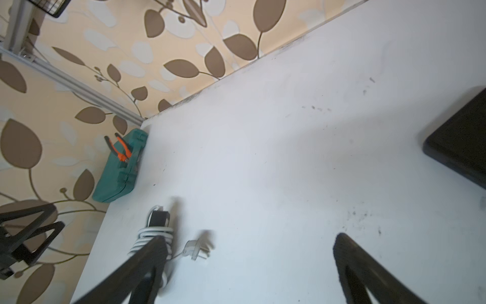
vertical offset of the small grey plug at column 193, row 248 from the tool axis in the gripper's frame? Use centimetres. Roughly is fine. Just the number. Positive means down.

21

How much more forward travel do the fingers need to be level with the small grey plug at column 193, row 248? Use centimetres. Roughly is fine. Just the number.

14

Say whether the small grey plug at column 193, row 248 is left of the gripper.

Yep.

